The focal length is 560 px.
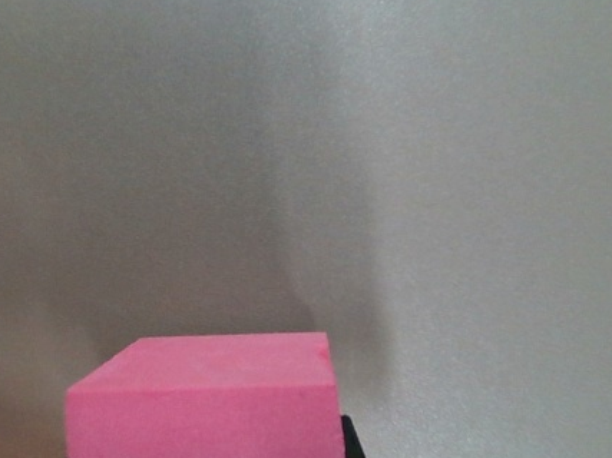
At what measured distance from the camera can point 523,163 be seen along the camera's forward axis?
0.620 ft

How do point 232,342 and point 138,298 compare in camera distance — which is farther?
point 138,298

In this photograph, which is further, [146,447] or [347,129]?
[347,129]

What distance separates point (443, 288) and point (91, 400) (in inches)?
4.69

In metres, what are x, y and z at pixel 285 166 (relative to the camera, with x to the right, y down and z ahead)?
(-0.007, -0.021, 0.188)

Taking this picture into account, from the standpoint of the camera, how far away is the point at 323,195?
7.38 inches

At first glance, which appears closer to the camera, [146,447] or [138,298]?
[146,447]

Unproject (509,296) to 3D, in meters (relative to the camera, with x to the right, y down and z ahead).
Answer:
(0.066, 0.022, 0.186)

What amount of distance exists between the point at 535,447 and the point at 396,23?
0.147 meters

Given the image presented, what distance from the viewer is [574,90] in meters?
0.190

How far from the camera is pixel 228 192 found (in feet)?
0.614

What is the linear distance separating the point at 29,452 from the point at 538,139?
202 mm

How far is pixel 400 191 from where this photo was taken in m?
0.188

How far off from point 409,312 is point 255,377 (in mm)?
83

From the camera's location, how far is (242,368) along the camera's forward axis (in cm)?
12.4

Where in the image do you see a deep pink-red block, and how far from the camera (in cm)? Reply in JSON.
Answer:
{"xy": [201, 421], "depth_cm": 10.7}

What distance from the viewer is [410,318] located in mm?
186

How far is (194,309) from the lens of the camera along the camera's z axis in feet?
0.607
